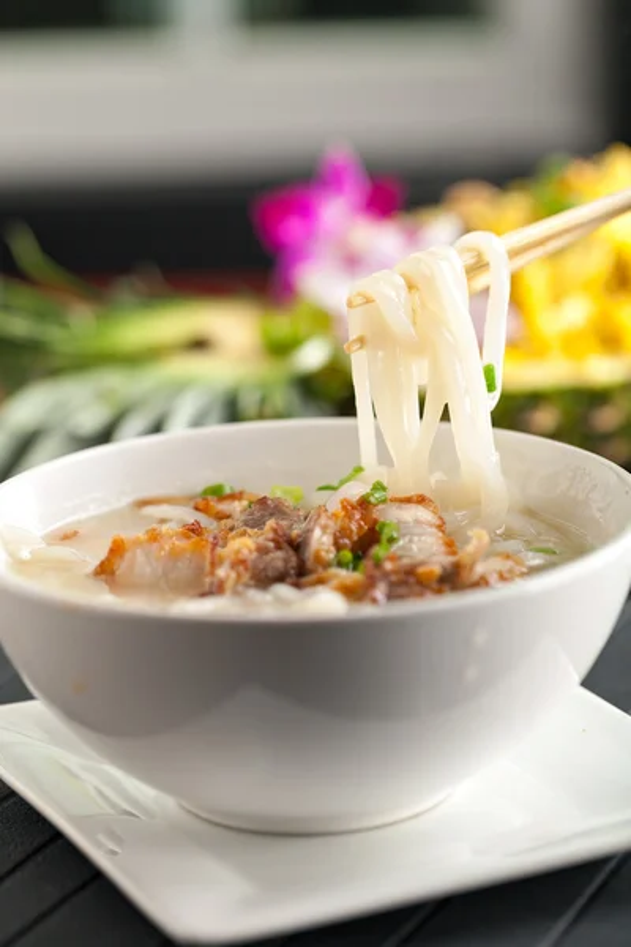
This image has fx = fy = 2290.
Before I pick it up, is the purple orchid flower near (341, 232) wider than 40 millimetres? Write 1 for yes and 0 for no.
1

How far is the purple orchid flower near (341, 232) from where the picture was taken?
777 millimetres.

